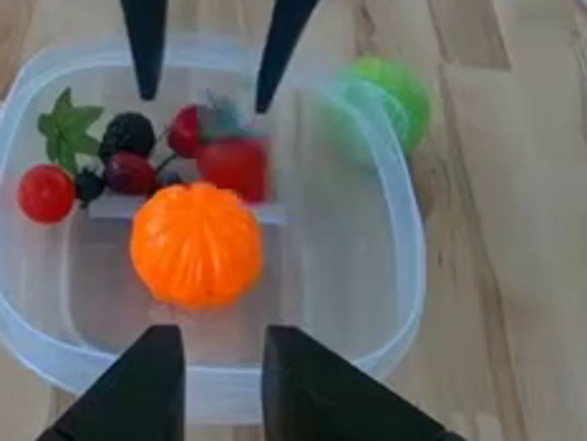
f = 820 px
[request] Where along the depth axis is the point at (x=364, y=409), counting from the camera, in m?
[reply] 0.082 m
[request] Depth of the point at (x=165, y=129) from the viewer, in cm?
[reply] 37.8 cm
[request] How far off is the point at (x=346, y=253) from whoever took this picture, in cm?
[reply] 36.5 cm
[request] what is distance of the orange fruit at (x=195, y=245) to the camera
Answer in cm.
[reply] 31.0 cm
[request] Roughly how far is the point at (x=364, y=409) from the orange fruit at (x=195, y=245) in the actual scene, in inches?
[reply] 9.1 in
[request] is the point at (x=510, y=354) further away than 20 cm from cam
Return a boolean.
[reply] true
